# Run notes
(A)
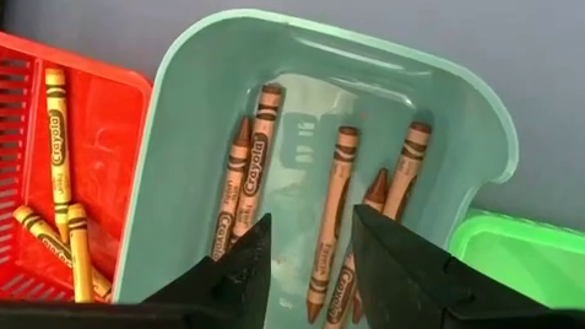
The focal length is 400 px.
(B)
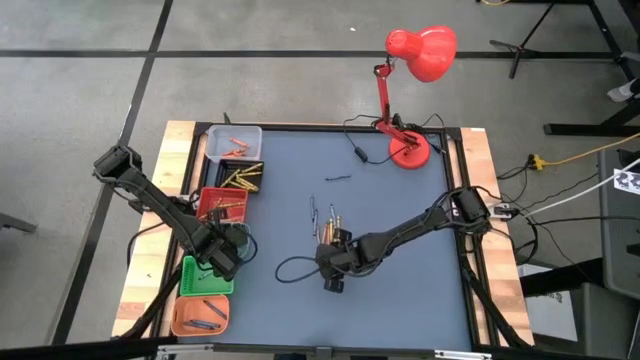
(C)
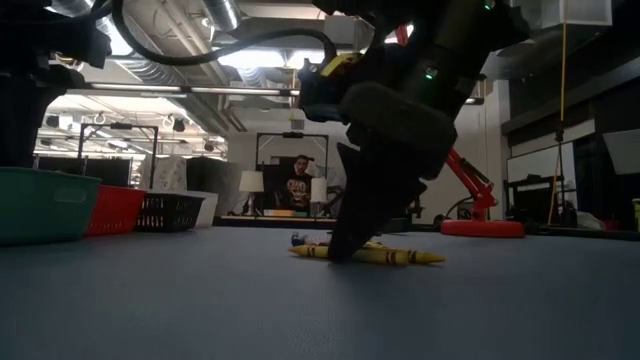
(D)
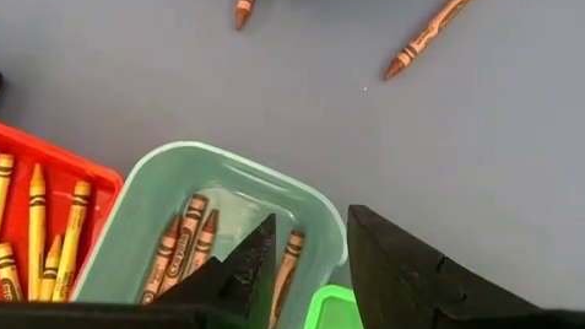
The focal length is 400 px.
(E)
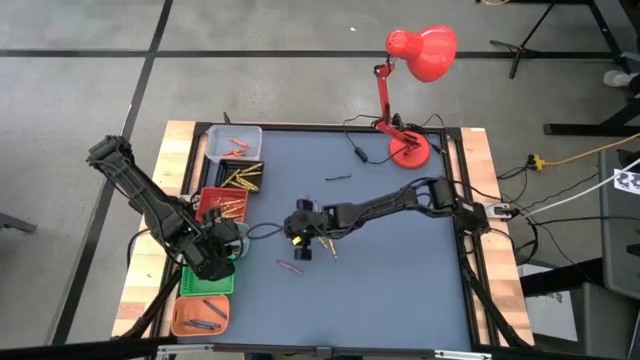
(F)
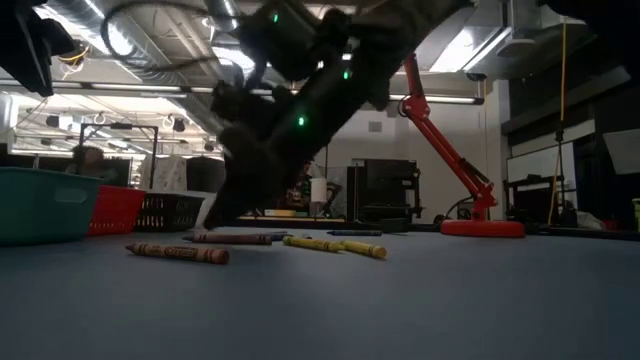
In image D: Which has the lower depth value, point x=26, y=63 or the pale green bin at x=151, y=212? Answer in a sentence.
Between the pale green bin at x=151, y=212 and point x=26, y=63, the nearer to the camera turns out to be the pale green bin at x=151, y=212.
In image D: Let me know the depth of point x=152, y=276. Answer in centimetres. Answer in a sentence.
From the lens, point x=152, y=276 is about 21.7 centimetres away.
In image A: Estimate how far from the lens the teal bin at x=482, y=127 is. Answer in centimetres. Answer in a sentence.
The camera depth at the teal bin at x=482, y=127 is 11.3 centimetres.
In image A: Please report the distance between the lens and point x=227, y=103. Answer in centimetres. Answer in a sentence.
The camera's distance to point x=227, y=103 comes out to 16.1 centimetres.
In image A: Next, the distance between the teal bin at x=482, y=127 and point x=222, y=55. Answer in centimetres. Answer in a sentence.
Measured point to point, the teal bin at x=482, y=127 and point x=222, y=55 are 8.3 centimetres apart.
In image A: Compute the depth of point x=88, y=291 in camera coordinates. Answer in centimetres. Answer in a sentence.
The distance between the lens and point x=88, y=291 is 18.4 centimetres.
